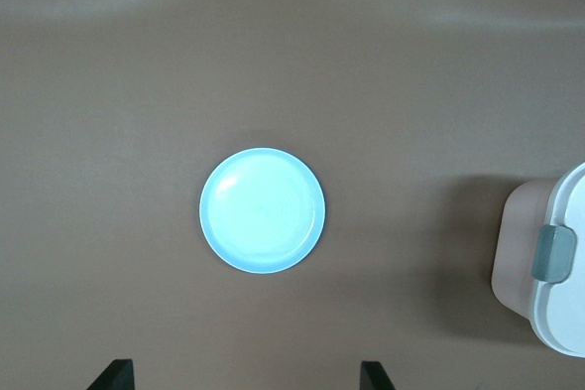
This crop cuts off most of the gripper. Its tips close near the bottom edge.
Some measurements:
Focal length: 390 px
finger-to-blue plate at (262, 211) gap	43 cm
